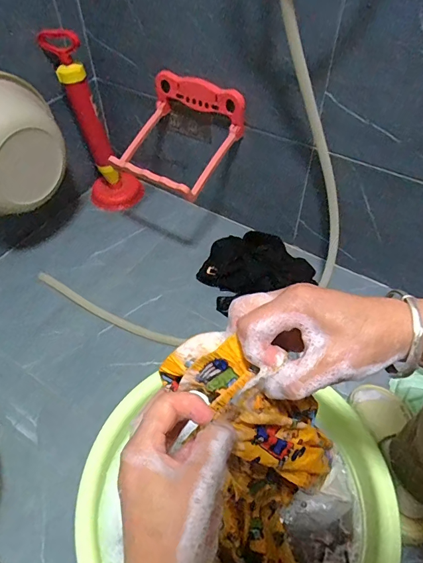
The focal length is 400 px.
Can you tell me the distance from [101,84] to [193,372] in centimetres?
99.3

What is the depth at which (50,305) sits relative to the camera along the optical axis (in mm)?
921

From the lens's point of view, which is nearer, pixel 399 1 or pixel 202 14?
pixel 399 1

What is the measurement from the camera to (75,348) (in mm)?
850

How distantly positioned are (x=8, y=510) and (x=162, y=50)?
3.168ft

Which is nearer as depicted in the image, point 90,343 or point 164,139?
point 90,343

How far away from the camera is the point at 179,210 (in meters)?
1.107

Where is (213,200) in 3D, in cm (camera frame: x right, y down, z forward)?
(0.6, -22.1, 107.9)

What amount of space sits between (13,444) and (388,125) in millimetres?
893

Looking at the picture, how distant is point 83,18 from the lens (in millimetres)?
937

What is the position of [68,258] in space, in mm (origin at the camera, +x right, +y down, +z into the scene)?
(-361, -58, 1003)

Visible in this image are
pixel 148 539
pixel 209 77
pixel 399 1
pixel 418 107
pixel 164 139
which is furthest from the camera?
pixel 164 139

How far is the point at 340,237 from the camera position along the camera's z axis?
936 mm

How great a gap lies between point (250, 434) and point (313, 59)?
2.111 ft

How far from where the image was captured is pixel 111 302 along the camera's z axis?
0.913 metres

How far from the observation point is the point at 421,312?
0.878 ft

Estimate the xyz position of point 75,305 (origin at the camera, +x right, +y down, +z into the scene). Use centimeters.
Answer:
(-31.1, 5.5, 91.0)

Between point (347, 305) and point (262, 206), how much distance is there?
784 millimetres

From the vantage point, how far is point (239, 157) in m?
0.952

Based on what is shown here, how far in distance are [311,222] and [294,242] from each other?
0.082m

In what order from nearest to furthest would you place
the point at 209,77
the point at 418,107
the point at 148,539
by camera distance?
1. the point at 148,539
2. the point at 418,107
3. the point at 209,77

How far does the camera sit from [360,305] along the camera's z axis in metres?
0.267

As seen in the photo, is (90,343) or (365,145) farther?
(90,343)
